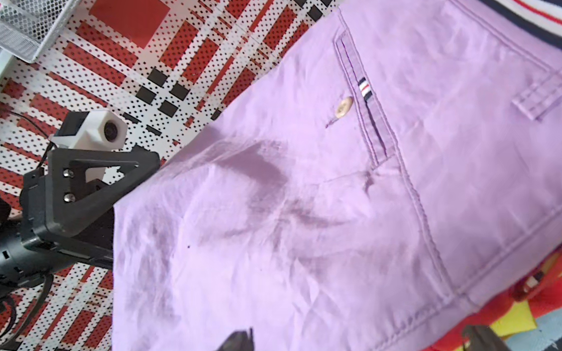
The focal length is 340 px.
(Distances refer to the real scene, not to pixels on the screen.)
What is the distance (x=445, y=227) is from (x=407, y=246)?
0.02 m

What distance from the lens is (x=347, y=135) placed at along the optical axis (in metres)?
0.20

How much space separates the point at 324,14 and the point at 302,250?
515 mm

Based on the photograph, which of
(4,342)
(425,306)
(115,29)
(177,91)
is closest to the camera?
(425,306)

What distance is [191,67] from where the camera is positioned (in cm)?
57.1

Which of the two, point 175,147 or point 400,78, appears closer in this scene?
point 400,78

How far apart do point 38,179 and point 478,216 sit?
0.34 meters

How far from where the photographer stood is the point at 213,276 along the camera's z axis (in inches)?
7.84

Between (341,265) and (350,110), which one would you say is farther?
(350,110)

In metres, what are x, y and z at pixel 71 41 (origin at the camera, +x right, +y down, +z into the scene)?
(-0.277, -0.171, 0.528)

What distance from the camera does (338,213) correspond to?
0.564ft

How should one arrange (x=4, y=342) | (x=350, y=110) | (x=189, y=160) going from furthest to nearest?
1. (x=4, y=342)
2. (x=189, y=160)
3. (x=350, y=110)

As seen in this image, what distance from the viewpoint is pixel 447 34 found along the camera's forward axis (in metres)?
0.18

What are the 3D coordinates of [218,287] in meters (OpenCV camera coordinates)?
(-0.031, 0.056, 0.194)

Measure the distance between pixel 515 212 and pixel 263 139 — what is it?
0.21m

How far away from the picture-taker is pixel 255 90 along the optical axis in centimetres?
33.3

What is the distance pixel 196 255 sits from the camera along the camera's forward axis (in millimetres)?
218

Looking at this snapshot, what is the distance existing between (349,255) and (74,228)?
24.4 centimetres

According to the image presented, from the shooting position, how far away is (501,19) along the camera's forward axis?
15.1cm

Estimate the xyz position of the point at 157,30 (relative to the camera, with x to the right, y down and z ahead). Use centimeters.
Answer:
(-17.4, -19.9, 54.1)

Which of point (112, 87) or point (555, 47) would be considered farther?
point (112, 87)

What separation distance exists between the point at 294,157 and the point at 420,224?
0.12 meters

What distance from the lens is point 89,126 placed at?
0.38 meters
